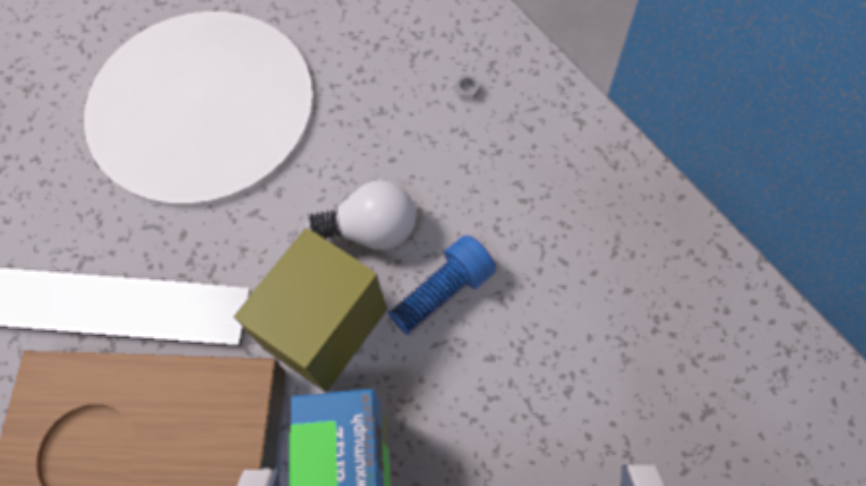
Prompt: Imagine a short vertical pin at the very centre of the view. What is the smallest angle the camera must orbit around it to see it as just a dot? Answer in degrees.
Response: 23

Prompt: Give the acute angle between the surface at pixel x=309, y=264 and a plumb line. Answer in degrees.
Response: 90

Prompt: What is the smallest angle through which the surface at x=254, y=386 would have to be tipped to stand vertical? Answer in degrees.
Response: 90

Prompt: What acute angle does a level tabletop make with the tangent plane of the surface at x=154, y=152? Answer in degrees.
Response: 0

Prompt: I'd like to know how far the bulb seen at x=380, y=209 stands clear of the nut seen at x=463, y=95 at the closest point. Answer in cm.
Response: 5

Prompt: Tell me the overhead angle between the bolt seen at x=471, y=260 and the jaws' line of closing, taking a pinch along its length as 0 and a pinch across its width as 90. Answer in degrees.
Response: 42

